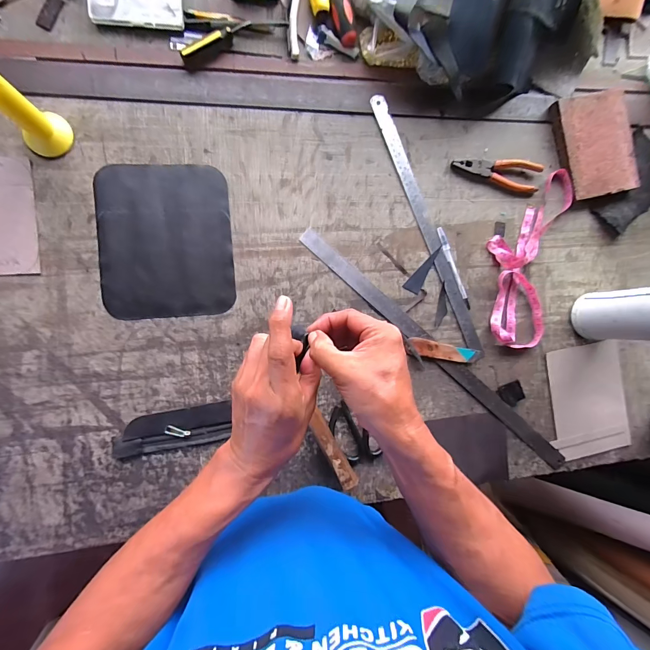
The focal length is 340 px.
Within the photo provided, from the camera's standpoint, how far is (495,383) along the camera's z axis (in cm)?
61.0

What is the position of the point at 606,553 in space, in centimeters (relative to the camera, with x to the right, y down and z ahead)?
(113.4, 92.0, 136.1)

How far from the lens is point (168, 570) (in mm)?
274

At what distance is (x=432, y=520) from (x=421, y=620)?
6.8 cm

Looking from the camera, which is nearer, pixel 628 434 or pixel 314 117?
pixel 314 117

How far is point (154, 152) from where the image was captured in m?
0.510

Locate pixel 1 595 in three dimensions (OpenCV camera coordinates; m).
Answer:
(-1.330, 1.112, 1.390)

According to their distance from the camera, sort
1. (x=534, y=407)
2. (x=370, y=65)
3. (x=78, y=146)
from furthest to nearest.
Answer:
(x=534, y=407) > (x=370, y=65) > (x=78, y=146)

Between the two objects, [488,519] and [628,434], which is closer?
[488,519]

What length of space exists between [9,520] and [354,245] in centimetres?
65.5

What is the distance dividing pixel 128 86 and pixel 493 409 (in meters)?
0.785

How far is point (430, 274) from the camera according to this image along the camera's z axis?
591mm

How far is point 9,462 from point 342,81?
2.532ft

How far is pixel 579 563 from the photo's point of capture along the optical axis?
148.5 centimetres

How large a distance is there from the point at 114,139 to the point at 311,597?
2.041 feet

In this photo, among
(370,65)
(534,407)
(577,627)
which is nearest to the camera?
(577,627)

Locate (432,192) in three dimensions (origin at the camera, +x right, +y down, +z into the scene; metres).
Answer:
(0.187, -0.232, 0.591)

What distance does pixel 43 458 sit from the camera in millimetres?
487

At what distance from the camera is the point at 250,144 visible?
0.530m

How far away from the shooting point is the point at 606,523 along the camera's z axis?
51.90 inches

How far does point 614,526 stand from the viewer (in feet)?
4.250

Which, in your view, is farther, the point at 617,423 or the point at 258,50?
the point at 617,423

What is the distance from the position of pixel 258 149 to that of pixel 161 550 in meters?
0.528
